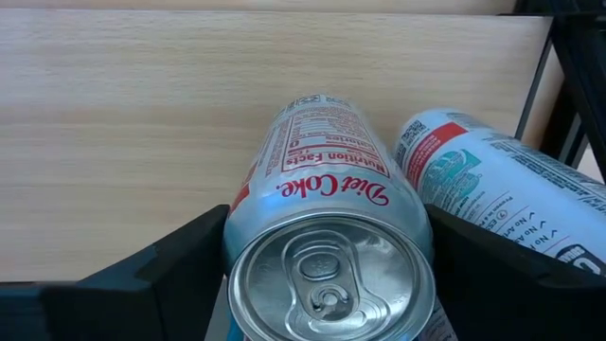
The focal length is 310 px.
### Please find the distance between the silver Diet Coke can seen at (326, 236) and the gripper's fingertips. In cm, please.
3 cm.

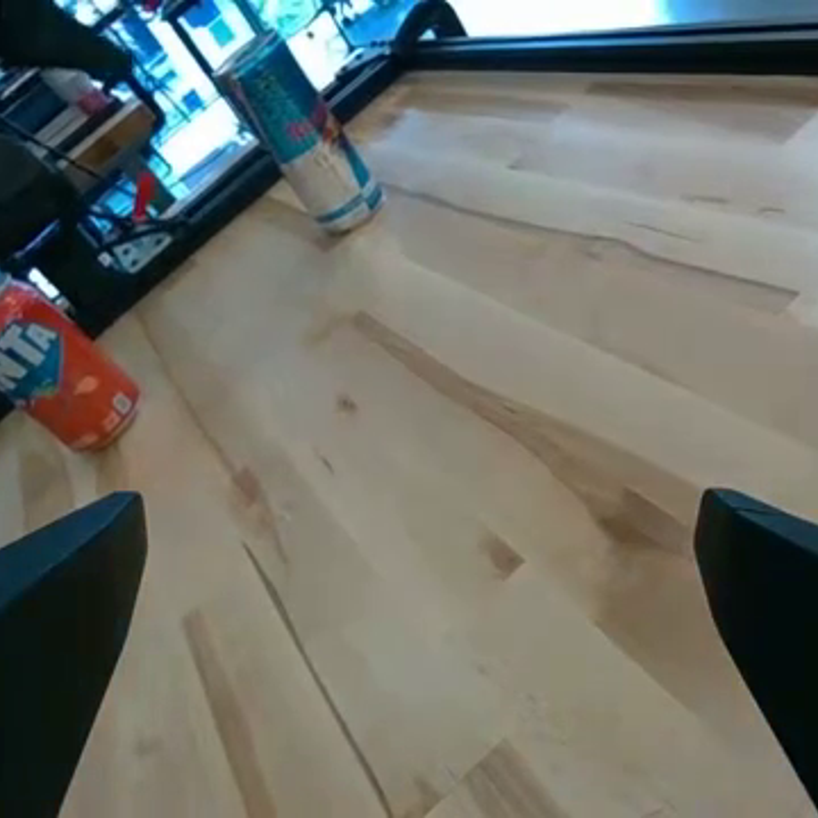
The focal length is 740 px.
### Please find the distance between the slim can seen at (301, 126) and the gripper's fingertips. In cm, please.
45 cm.

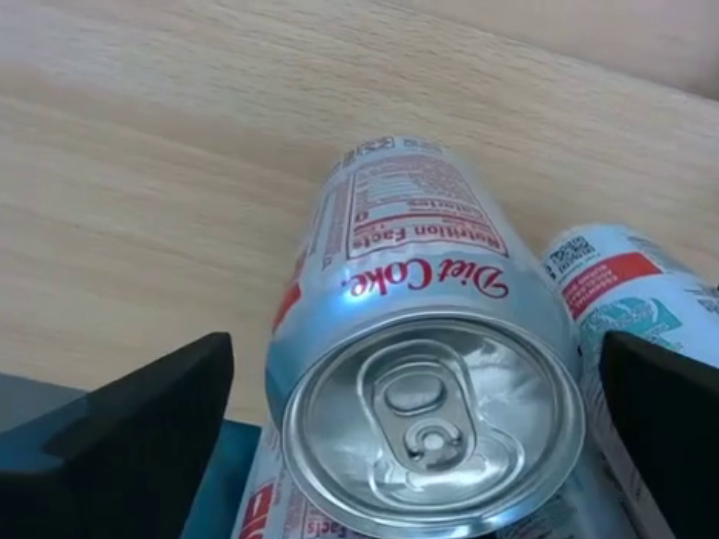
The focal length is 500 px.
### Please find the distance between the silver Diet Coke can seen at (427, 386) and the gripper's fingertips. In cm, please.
2 cm.

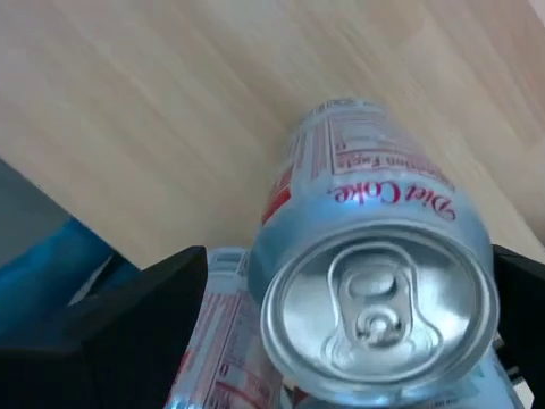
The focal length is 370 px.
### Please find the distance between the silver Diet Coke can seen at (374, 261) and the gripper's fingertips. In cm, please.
3 cm.

